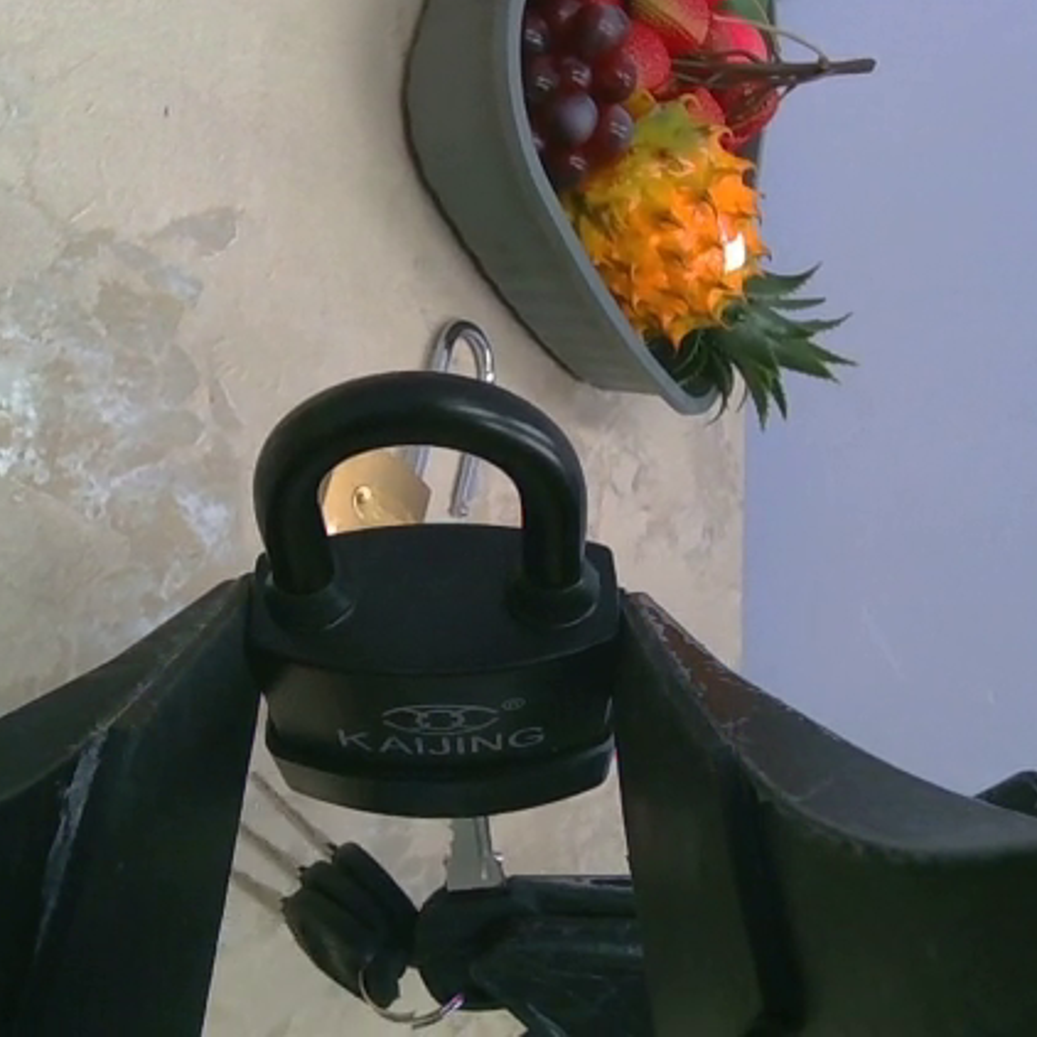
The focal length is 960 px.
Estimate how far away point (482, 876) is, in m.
0.177
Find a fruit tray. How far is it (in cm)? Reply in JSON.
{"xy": [468, 129], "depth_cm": 35.4}
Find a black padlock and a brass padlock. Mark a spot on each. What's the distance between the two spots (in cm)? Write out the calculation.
Black padlock: at (431, 657), depth: about 12.7 cm
Brass padlock: at (377, 490), depth: about 34.1 cm
Offset across the image: about 3.5 cm
Depth offset = 34.1 - 12.7 = 21.4 cm
Total distance = sqrt(offset across the image^2 + depth offset^2) = sqrt(3.5^2 + 21.4^2) = 21.7 cm
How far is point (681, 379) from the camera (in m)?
0.495
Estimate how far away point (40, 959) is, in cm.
7.2
